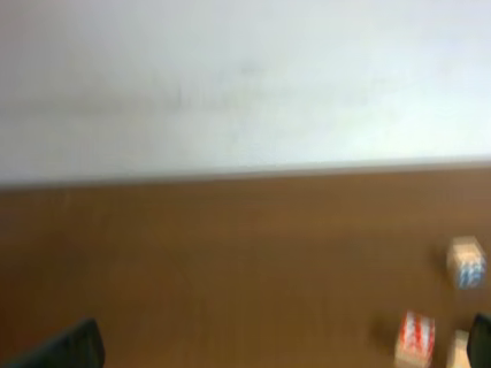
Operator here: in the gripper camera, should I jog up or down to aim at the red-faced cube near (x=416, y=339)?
down
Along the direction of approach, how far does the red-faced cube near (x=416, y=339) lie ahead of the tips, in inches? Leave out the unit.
8
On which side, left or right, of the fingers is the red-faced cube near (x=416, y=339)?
right
